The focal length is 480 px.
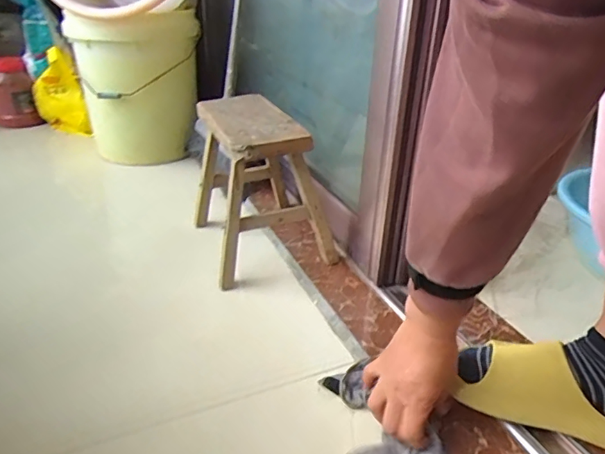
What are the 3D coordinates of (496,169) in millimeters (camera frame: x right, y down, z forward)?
(118, -35, 291)

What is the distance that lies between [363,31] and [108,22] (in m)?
0.59

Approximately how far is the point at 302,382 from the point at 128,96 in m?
0.80

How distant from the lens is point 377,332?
67.1 cm

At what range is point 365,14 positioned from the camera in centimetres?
118.9

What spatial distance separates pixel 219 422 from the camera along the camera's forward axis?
56.9 centimetres

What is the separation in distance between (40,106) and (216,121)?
927 millimetres

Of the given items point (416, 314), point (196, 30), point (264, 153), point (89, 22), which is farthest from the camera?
point (196, 30)

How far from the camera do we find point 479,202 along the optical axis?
0.32 meters

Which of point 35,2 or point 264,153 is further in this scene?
point 35,2

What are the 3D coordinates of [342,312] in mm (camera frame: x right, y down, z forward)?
(59, 125, 706)

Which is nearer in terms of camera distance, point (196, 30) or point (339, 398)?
point (339, 398)

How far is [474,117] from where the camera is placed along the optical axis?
0.951ft

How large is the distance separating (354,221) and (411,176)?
0.444ft

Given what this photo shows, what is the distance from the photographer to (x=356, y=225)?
775 millimetres

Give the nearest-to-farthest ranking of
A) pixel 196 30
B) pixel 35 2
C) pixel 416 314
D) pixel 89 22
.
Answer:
pixel 416 314 → pixel 89 22 → pixel 196 30 → pixel 35 2

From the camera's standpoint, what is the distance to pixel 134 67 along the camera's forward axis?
1046 mm

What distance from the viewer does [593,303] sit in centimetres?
76.2

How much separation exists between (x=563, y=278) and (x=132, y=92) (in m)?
0.95

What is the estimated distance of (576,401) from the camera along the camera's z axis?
51.8 centimetres

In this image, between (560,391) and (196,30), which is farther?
(196,30)

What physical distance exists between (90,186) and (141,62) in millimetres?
347

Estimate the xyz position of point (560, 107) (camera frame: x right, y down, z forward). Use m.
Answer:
(0.135, -0.063, 0.251)
